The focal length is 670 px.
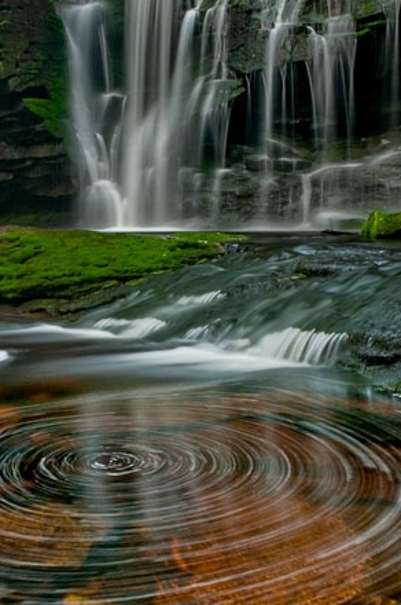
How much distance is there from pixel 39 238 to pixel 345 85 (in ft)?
38.6

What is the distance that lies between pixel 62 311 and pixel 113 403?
595 centimetres

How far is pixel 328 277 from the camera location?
342 inches

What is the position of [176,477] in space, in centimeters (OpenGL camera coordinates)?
(-11, -84, -319)

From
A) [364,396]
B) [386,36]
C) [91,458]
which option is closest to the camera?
[91,458]

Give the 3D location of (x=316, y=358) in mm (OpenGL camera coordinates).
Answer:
(1099, -529, -6384)

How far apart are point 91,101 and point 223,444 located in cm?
2069

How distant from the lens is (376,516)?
2672 mm

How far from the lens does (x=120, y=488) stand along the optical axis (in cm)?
305

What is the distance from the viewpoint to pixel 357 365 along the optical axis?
231 inches

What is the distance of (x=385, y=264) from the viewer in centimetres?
893

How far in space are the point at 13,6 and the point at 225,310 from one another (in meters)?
15.9

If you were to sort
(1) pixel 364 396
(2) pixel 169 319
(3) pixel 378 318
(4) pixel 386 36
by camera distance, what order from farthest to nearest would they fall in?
(4) pixel 386 36 → (2) pixel 169 319 → (3) pixel 378 318 → (1) pixel 364 396

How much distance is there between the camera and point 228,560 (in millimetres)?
2288

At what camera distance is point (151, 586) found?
7.06 ft

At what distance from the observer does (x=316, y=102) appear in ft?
67.9

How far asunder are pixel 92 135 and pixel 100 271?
11902mm

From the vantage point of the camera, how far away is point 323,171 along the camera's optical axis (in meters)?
19.9

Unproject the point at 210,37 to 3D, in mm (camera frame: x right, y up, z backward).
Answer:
(325, 8466, -21793)

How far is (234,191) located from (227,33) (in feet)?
17.4

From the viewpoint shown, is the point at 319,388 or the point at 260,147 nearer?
the point at 319,388

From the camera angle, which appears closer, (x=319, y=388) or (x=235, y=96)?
(x=319, y=388)

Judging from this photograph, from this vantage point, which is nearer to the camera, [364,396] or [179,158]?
[364,396]
